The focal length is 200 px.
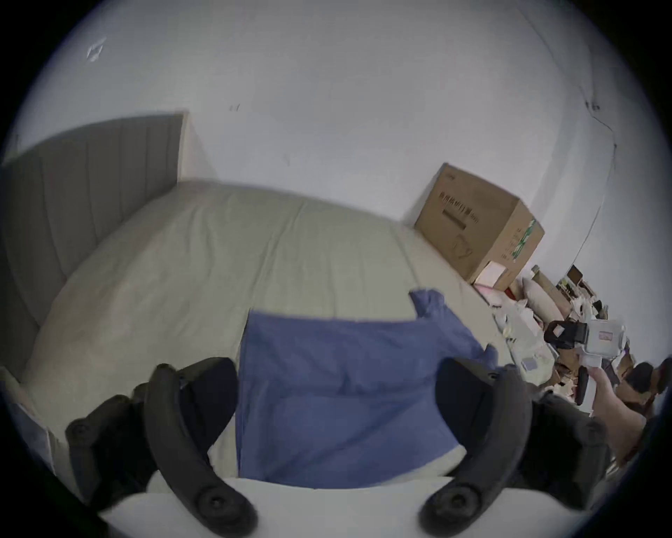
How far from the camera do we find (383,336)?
16.55 inches

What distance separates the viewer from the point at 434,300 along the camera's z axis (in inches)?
22.90

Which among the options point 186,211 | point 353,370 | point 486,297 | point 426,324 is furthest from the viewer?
point 486,297

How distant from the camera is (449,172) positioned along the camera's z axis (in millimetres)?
1020

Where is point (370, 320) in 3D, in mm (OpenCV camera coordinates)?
(81, 119, 454)

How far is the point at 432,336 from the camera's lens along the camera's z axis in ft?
1.522

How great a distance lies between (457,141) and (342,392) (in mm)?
1451

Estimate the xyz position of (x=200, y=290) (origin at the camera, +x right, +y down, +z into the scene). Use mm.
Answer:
(-286, 43, 356)

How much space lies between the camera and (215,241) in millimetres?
493

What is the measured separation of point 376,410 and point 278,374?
0.175 metres

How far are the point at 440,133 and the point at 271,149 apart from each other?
99.0 cm

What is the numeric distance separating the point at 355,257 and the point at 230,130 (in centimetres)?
88.3

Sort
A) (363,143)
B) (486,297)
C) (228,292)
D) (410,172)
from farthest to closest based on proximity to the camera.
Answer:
1. (410,172)
2. (363,143)
3. (486,297)
4. (228,292)

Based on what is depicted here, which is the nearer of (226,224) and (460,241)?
(226,224)

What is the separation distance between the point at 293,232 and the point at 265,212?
17.2 cm

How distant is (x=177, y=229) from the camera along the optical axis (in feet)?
1.563

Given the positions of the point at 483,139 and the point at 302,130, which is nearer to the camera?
the point at 302,130

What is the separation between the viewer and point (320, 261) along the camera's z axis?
582mm

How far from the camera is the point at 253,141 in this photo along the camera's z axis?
0.811 meters

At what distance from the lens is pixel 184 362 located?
23.6 cm

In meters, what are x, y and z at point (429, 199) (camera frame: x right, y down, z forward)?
(0.625, -0.474, 1.195)

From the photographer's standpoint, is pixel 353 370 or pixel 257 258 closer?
pixel 353 370

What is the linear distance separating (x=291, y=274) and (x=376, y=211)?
883 mm
